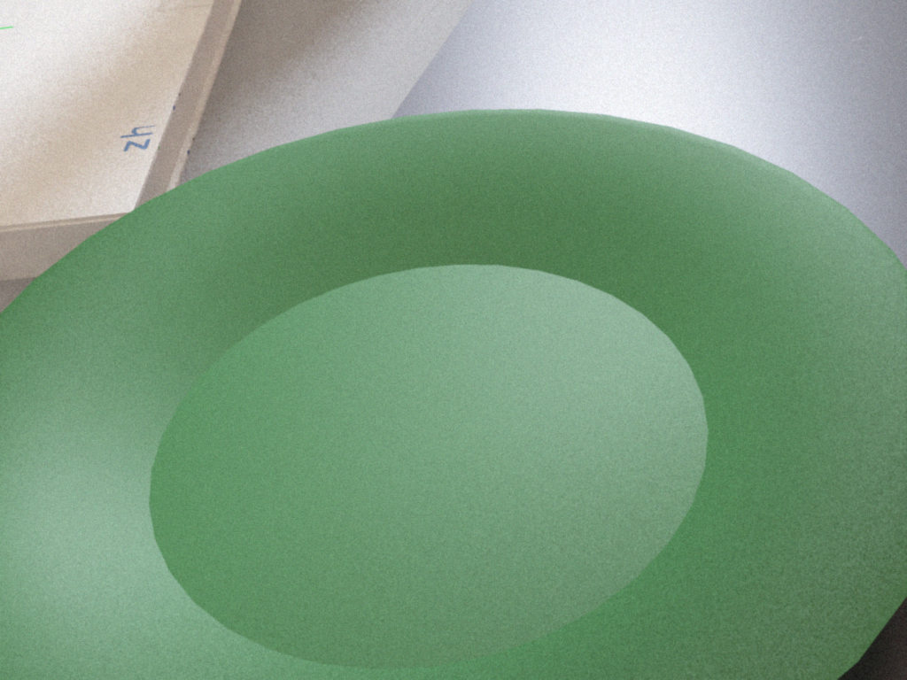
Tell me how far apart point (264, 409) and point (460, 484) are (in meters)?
0.045

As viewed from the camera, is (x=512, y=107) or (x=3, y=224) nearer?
(x=3, y=224)

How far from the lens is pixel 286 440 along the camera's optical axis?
23.1cm

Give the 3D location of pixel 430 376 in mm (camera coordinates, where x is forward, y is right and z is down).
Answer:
(239, -4, 7)

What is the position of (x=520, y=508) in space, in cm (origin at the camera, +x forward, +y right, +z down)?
(21.0, 1.1, 2.8)

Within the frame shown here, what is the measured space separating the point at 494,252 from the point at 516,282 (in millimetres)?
10

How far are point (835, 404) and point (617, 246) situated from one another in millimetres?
65

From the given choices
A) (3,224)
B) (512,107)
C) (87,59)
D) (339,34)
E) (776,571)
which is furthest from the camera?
(339,34)

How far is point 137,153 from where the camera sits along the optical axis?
303 millimetres

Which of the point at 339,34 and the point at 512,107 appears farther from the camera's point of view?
the point at 339,34

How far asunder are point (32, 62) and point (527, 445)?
20.9cm

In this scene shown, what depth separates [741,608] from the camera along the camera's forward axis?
17.8 centimetres

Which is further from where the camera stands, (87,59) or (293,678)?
(87,59)

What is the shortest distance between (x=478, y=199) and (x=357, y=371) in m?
0.052

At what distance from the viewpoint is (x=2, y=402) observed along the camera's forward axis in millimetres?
233

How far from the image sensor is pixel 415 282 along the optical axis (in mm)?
262

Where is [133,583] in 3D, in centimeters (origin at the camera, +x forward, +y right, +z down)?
(20.6, -5.3, 4.0)

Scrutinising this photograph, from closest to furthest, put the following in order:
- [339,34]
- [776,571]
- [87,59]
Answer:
1. [776,571]
2. [87,59]
3. [339,34]

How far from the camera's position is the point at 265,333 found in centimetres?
25.6

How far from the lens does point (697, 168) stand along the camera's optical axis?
25.7 centimetres

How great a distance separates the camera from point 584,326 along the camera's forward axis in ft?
0.800

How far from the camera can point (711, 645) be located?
17.4cm

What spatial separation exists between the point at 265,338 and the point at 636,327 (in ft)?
0.246
